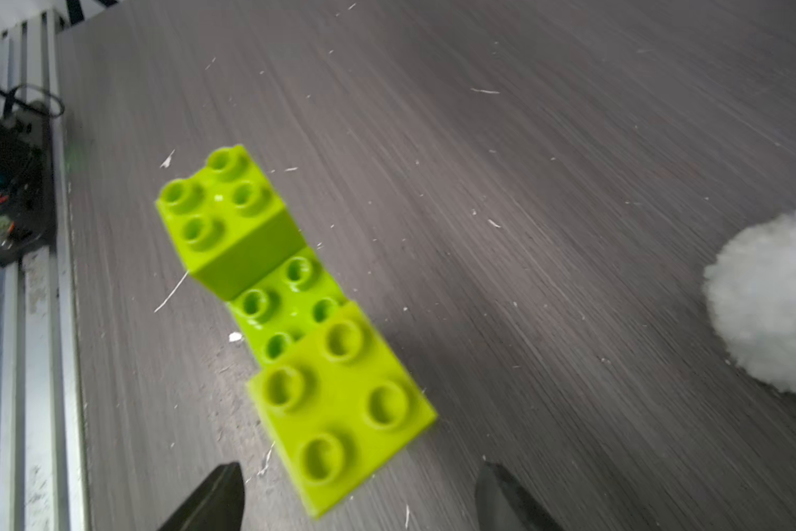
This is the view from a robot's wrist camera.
The gap between the jaw tips and the clamped lime brick at (340,404) is about 2.6 cm.
Only counting the approach direction, the lime-green brick at (295,298) is forward of the fingertip plane by 3.3 cm.
In the plane normal to the approach direction, the tool must move to align with the lime-green brick at (295,298) by 2.3 cm to the left and 3.4 cm up.
